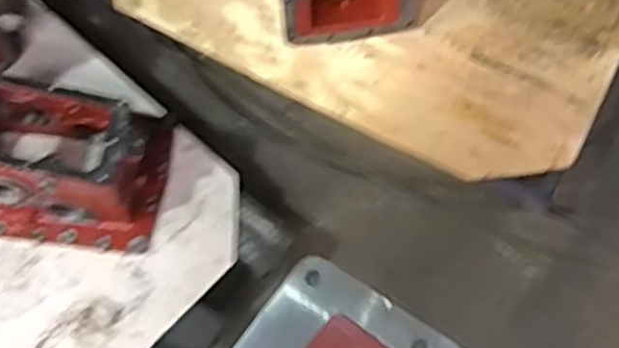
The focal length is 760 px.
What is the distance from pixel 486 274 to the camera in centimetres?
149.0

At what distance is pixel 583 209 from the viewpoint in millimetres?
1605

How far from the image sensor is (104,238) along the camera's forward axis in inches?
53.80

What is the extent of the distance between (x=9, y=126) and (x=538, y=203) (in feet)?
3.312

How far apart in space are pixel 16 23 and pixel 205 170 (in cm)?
57.1

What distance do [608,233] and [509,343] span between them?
1.072 feet

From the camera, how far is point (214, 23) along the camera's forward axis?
5.242 feet

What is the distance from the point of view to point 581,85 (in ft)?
5.005

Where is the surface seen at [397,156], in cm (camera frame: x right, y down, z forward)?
(18.5, -3.8, 158.6)

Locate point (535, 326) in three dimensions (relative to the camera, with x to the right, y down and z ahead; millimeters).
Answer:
(440, 295, 1474)

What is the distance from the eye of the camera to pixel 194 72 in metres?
1.694

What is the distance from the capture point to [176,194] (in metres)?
1.425

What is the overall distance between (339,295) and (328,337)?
0.095ft

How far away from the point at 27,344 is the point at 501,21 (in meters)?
1.130

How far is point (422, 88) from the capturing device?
61.18 inches

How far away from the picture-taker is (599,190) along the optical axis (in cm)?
161.4

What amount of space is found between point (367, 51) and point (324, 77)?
0.113 m

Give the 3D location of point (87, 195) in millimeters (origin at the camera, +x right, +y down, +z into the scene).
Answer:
(-395, 38, 1355)
